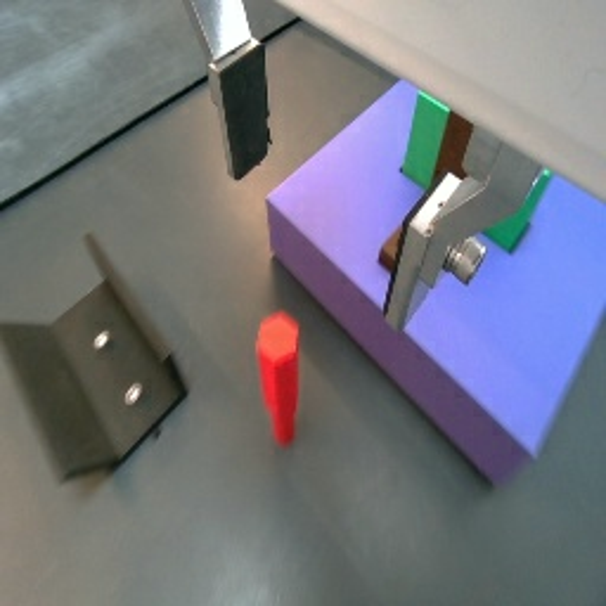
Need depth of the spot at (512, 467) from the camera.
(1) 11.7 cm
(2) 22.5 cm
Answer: (2) 22.5 cm
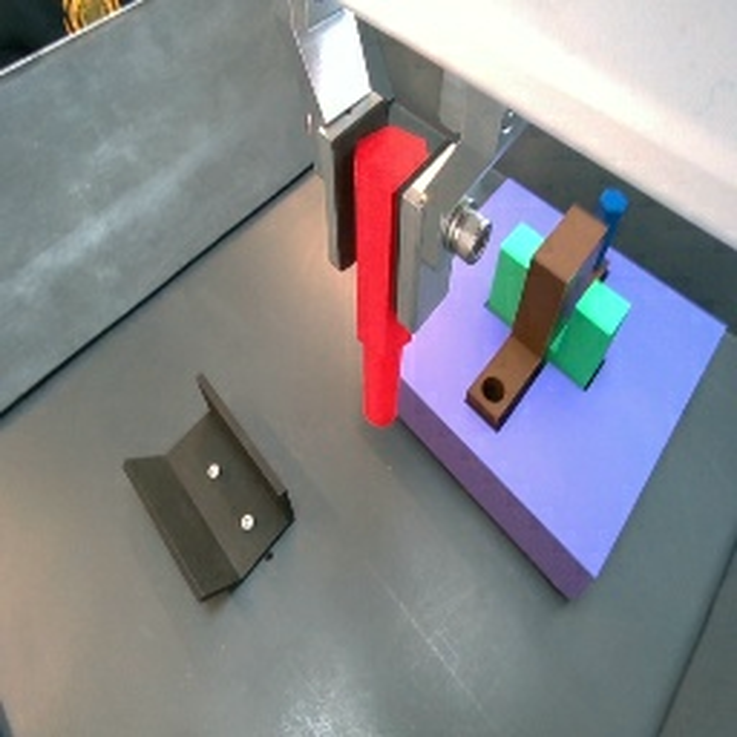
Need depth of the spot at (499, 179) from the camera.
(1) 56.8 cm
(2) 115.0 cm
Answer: (1) 56.8 cm
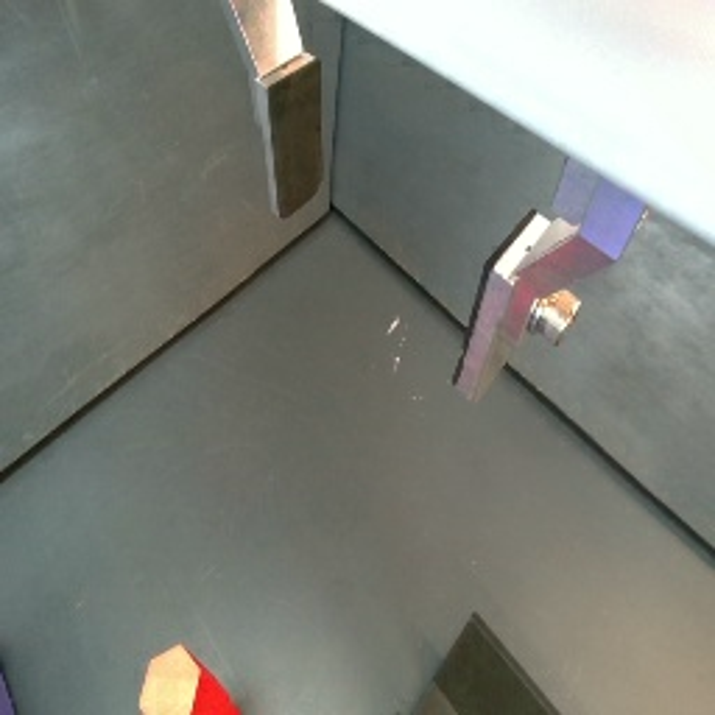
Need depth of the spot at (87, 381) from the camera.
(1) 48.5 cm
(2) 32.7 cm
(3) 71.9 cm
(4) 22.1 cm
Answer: (2) 32.7 cm
